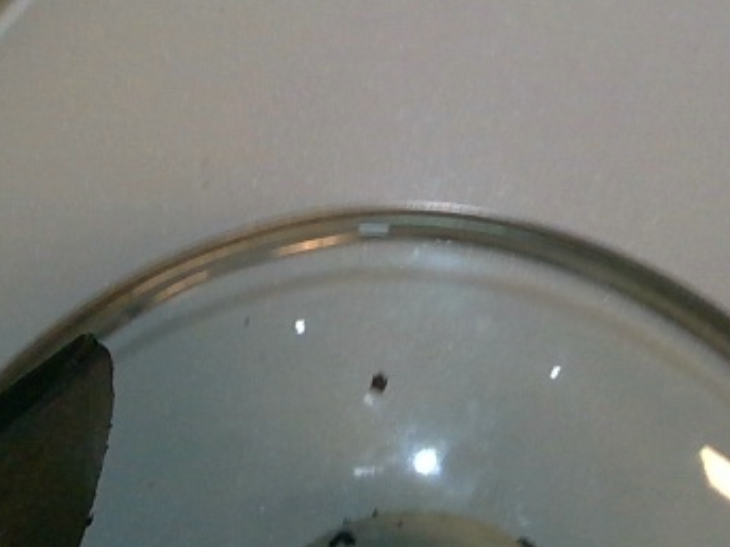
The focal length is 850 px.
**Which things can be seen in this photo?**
A round glass lid with a metal rim, and a dark gripper finger

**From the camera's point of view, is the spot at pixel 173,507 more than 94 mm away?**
yes

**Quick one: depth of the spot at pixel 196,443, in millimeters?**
211 mm

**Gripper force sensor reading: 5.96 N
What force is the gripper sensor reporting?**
5.96 N

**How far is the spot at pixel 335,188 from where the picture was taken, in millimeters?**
252 mm

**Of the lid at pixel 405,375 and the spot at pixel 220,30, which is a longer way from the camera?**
the spot at pixel 220,30

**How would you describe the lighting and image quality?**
The image is grainy and a little soft, with bright light reflections on the glass.

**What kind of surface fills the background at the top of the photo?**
A plain, pale greyish surface

